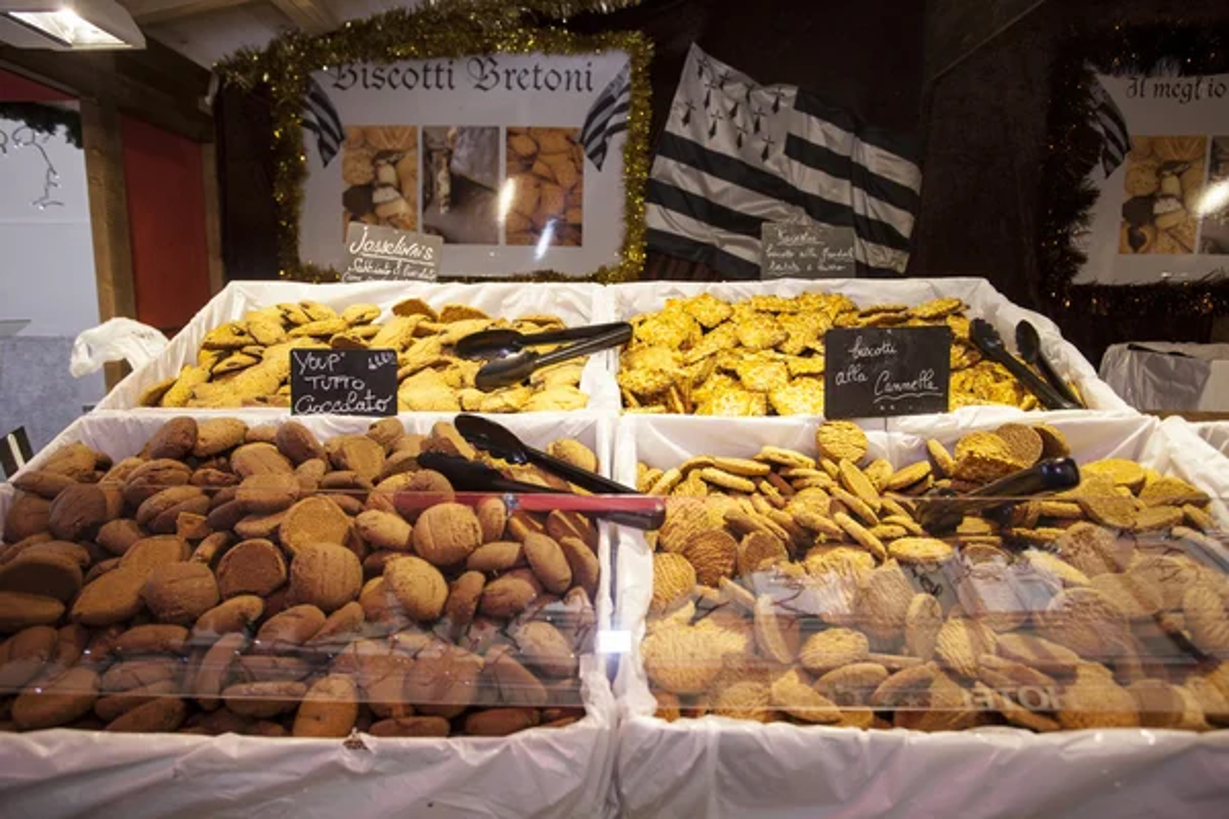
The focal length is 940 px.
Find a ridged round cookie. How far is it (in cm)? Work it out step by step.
Location: (1086, 623)
Opposite edges: (1047, 609), (1125, 637)
Apparent size = sqrt((1125 - 1047)**2 + (637 - 609)**2) = 83 px
True size ~ 6.1 cm
Depth = focal length * true size / apparent size = 940 * 6.1 / 83 = 69.1 cm
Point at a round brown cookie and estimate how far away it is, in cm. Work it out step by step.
Location: (181, 592)
Opposite edges: (144, 598), (216, 586)
Apparent size = sqrt((216 - 144)**2 + (598 - 586)**2) = 73 px
True size ~ 5.3 cm
Depth = focal length * true size / apparent size = 940 * 5.3 / 73 = 68.2 cm
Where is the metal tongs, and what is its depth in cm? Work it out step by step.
Location: (547, 496)
Opposite edges: (418, 463), (664, 519)
Apparent size = sqrt((664 - 418)**2 + (519 - 463)**2) = 252 px
True size ~ 21.1 cm
Depth = focal length * true size / apparent size = 940 * 21.1 / 252 = 78.7 cm
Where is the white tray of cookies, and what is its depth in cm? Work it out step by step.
Location: (801, 345)
Opposite edges: (613, 312), (1096, 373)
Apparent size = sqrt((1096 - 613)**2 + (373 - 312)**2) = 487 px
True size ~ 61.7 cm
Depth = focal length * true size / apparent size = 940 * 61.7 / 487 = 119.1 cm
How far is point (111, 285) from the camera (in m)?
1.40
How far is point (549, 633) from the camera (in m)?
0.69
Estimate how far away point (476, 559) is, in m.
0.71
